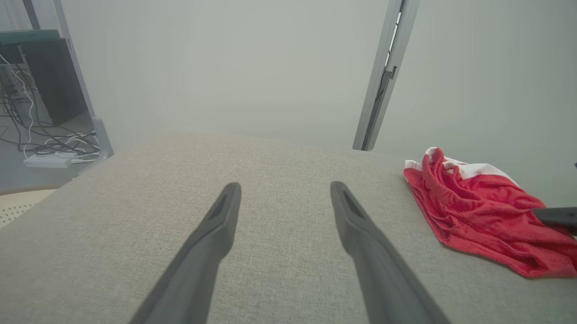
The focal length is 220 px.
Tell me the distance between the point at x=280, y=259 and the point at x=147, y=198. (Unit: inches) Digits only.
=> 7.3
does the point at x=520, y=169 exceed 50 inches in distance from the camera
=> no
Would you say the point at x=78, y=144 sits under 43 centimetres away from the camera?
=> no
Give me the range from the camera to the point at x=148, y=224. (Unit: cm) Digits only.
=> 23.4
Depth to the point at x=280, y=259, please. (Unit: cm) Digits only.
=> 20.6
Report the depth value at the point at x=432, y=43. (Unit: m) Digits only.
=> 0.591
